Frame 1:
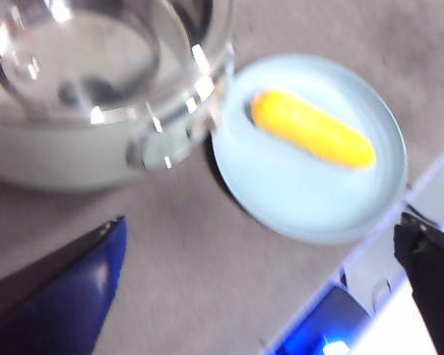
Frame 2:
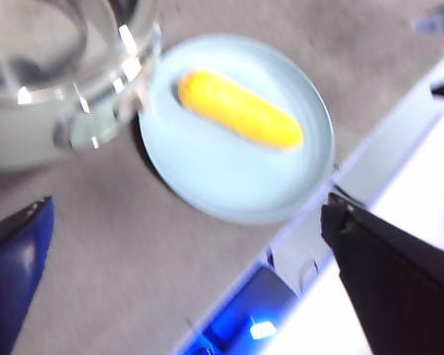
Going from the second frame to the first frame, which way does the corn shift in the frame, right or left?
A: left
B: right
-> B
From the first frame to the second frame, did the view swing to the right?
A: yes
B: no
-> A
